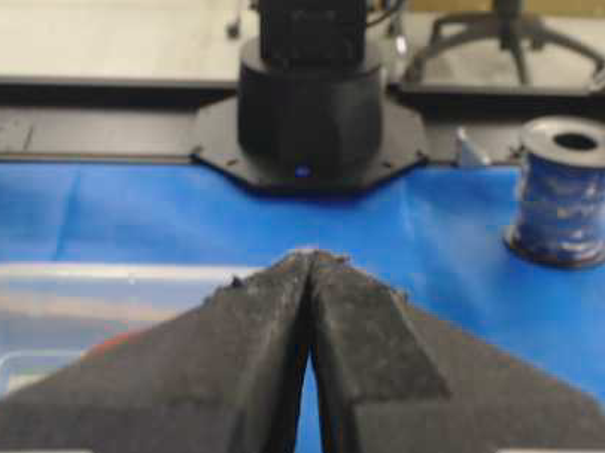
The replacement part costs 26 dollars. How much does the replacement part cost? It costs 26 dollars.
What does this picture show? A gripper's two dark fingers reach over a blue-covered table with a clear plastic container, a spool, and a black robot base mounted at the far edge.
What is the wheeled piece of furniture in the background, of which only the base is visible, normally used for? It is normally used for sitting on, as at a desk.
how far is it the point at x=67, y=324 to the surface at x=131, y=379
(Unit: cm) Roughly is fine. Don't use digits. forty-four centimetres
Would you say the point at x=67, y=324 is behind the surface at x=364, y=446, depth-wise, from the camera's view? yes
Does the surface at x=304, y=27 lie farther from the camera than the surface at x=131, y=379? yes
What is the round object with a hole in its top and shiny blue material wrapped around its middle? It is a spool.
